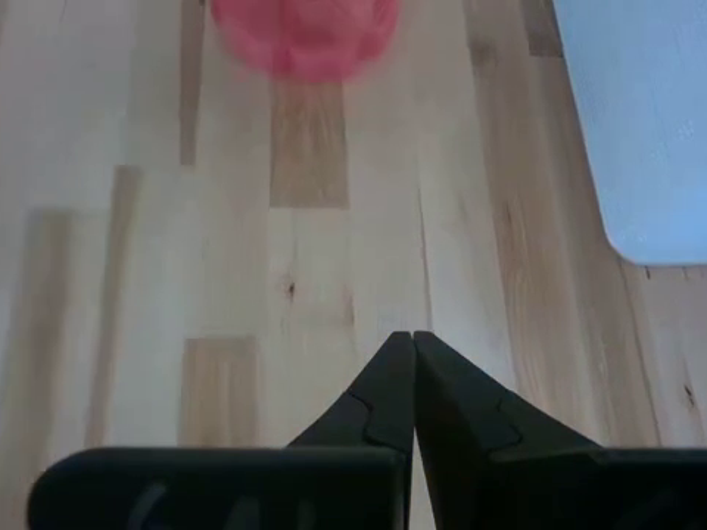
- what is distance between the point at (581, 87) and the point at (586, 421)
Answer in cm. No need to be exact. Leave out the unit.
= 21
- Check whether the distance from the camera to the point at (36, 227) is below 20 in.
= Yes
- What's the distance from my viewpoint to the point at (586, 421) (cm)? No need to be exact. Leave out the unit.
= 26
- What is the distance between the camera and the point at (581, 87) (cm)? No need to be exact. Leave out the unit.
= 31
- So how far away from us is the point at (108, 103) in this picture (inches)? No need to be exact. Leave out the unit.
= 11
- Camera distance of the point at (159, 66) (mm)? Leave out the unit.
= 300
